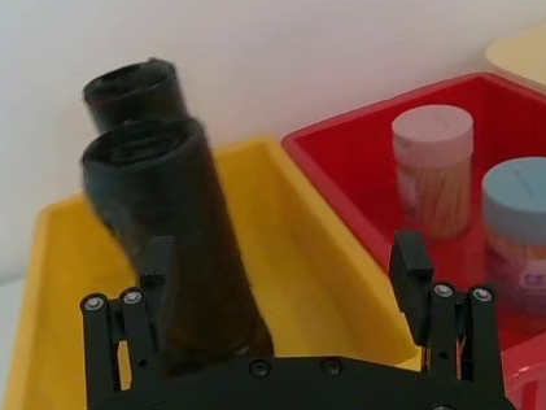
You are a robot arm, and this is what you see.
(1) Estimate how far the surface at (389, 236) lies from the surface at (236, 70) in the physical scene. Answer in a sentence.
Solution: Measured point to point, the surface at (236, 70) and the surface at (389, 236) are 17 centimetres apart.
(2) Determine whether the surface at (314, 22) is positioned at a distance of less than 90 centimetres from the camera. (yes/no)
Solution: yes
(3) What's the range from the camera to the surface at (236, 70)? Answer in a sentence.
Solution: The surface at (236, 70) has a depth from the camera of 39 centimetres.
(4) is the surface at (278, 147) nearer to camera compared to the surface at (222, 273)
(yes/no)
Solution: no
(5) From where the camera stands, is the surface at (252, 385) or the surface at (23, 127) closer? Answer in a sentence.
Solution: Looking at the surface at (252, 385) and the surface at (23, 127), what sits nearer the lens is the surface at (252, 385).
(6) Report the depth value at the surface at (389, 236). Answer in a sentence.
Solution: By my estimate, the surface at (389, 236) is 37 centimetres from the camera.
